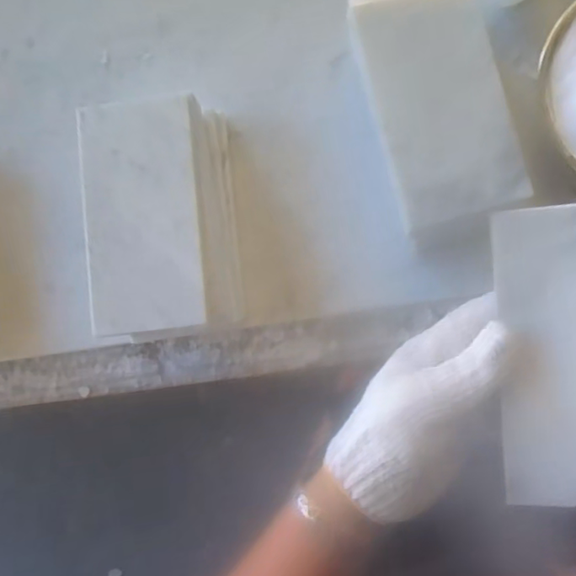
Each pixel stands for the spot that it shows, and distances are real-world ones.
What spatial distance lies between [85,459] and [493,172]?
1.21 m

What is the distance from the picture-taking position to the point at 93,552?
4.354 feet

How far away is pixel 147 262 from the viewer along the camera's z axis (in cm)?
39.8

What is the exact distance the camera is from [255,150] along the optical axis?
0.45 metres

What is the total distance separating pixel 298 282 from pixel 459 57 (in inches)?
7.30

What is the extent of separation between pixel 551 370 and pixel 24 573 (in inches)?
53.42

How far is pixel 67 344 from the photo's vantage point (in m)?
0.47

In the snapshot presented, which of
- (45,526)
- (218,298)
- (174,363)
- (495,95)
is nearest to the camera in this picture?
(495,95)

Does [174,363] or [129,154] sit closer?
[129,154]

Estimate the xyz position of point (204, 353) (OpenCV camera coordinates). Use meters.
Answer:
(-0.060, 0.051, 0.449)

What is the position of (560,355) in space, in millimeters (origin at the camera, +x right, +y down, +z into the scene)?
(137, 34, 278)

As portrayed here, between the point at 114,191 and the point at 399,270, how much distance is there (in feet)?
0.66

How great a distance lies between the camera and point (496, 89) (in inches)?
13.77

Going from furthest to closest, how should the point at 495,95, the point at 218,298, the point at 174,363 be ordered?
the point at 174,363 → the point at 218,298 → the point at 495,95

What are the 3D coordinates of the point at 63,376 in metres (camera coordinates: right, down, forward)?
(-0.169, 0.070, 0.471)

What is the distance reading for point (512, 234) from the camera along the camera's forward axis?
0.921 ft

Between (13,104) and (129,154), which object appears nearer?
(129,154)

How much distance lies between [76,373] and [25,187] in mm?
148

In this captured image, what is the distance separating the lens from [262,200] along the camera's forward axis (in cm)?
44.7

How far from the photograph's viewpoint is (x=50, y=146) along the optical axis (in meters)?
0.48

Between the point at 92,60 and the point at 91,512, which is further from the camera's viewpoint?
the point at 91,512

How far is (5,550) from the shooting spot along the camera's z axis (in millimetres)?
1304

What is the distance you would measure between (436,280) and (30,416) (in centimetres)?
116.2
